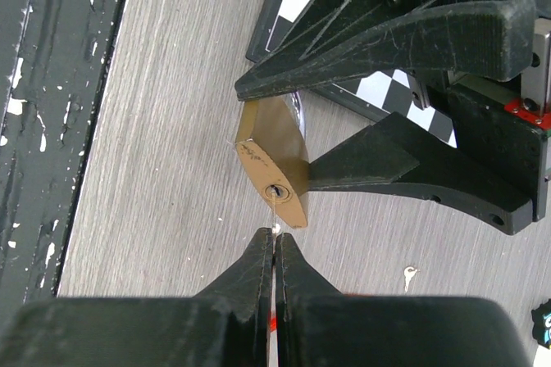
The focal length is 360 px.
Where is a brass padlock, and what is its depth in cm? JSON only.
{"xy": [270, 143], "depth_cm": 16.5}
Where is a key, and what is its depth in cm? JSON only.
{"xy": [411, 270], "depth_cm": 46.1}
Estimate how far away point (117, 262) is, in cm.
32.9
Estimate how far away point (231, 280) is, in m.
0.09
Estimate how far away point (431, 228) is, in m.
0.46
